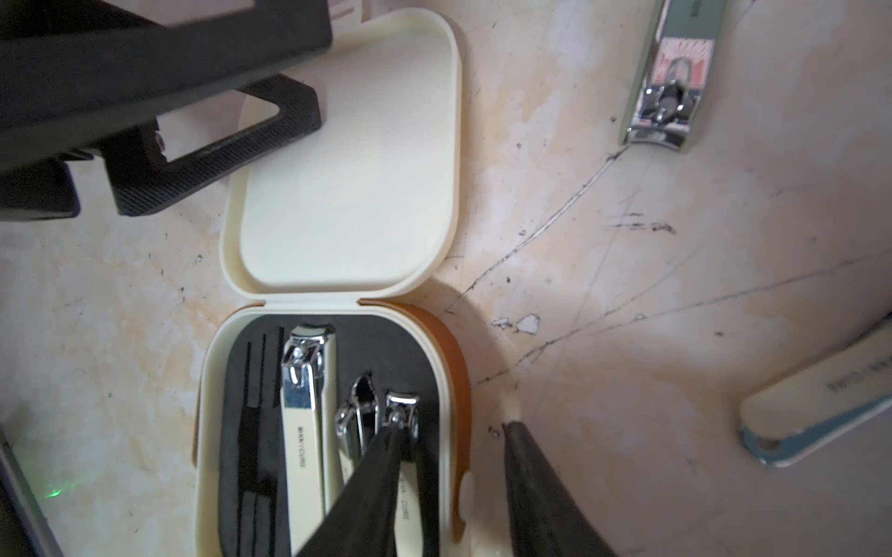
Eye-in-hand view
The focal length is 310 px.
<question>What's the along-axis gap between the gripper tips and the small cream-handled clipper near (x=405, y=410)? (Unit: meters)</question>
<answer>Something like 0.011 meters.</answer>
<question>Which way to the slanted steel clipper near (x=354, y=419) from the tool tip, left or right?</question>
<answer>From what I can see, left.</answer>
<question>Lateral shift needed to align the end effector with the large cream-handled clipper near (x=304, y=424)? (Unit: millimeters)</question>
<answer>50 millimeters to the left, approximately.</answer>
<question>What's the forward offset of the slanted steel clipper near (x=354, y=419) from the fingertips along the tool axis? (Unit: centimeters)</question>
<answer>Still 1.1 centimeters.</answer>
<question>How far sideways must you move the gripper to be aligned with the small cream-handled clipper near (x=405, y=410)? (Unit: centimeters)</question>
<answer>It comes to 1.3 centimeters to the left.</answer>
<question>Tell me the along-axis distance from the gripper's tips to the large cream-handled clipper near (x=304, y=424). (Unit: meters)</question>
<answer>That'd be 0.014 meters.</answer>
